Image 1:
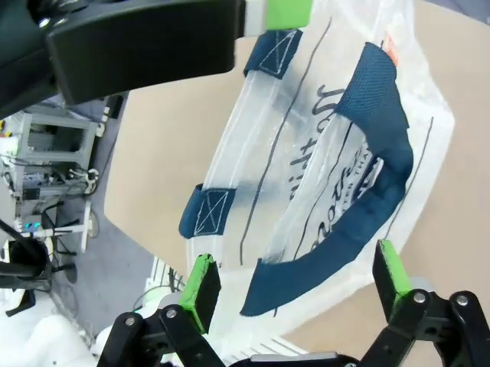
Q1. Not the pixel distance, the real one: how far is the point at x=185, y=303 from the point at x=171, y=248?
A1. 446 mm

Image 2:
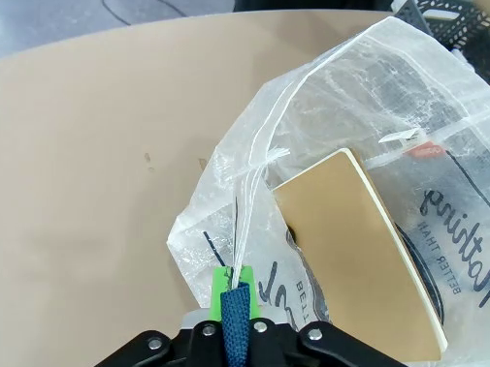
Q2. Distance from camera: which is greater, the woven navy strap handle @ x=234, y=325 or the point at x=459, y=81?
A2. the point at x=459, y=81

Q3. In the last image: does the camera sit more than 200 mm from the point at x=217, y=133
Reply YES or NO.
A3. YES

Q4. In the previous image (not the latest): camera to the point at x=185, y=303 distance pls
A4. 99 mm

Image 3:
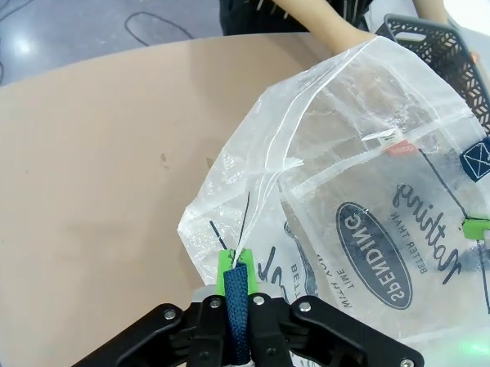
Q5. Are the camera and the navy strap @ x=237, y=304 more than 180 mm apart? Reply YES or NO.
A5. NO

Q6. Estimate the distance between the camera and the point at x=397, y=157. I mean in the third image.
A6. 184 mm

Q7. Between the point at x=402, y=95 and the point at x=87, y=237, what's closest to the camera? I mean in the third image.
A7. the point at x=402, y=95

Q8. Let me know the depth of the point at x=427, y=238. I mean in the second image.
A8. 215 mm

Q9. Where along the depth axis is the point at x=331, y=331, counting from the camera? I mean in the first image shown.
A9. 374 mm

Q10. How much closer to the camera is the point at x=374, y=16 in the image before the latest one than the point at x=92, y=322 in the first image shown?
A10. 1820 mm

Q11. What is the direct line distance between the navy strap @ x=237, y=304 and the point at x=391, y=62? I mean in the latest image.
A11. 168 mm

